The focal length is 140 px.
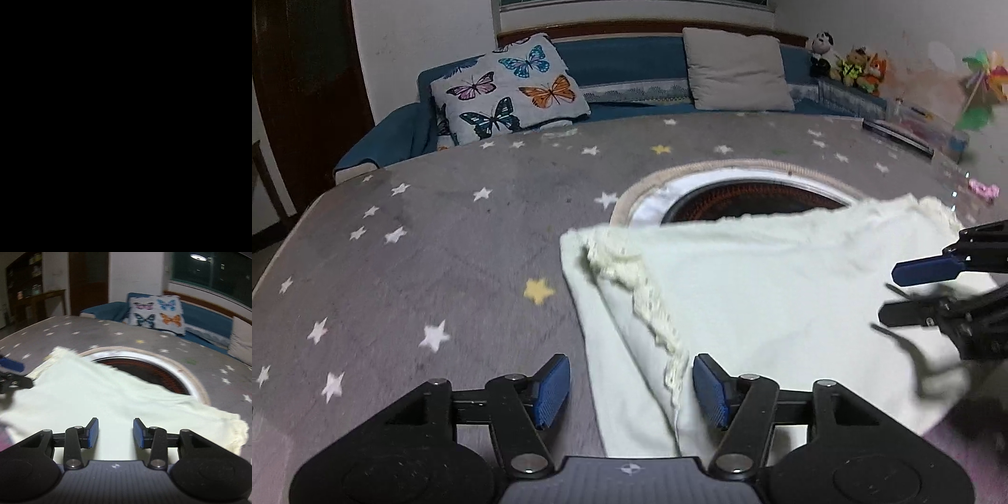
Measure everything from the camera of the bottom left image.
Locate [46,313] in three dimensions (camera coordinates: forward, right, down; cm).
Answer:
(270.9, -180.1, -152.4)

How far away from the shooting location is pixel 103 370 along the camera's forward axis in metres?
0.27

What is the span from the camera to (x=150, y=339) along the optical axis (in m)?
0.42

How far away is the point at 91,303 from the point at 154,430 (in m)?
2.54

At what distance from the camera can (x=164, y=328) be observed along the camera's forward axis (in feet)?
4.54

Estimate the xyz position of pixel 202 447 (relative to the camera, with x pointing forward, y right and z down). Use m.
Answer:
(0.065, 0.044, 0.038)

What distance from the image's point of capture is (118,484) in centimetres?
4.1

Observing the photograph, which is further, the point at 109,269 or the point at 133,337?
the point at 109,269

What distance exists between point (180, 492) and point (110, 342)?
0.37m

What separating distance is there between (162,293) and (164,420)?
2.05 metres

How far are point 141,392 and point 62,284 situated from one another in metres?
2.92

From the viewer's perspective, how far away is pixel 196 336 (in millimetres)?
1515

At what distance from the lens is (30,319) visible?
315.6 cm

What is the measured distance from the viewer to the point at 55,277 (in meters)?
2.08

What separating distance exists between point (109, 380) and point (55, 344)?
0.23m

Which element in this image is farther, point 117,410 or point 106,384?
point 106,384

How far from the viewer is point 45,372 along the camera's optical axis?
23.3 cm

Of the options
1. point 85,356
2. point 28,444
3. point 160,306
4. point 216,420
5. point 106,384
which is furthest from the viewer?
point 160,306

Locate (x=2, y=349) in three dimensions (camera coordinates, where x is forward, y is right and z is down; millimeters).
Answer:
(350, -418, -109)

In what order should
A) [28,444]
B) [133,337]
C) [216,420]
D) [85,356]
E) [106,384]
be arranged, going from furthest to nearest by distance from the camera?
[133,337]
[85,356]
[106,384]
[216,420]
[28,444]

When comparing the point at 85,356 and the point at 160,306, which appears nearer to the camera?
the point at 85,356

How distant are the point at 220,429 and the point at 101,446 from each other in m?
0.17

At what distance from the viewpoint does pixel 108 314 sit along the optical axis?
58.62 inches
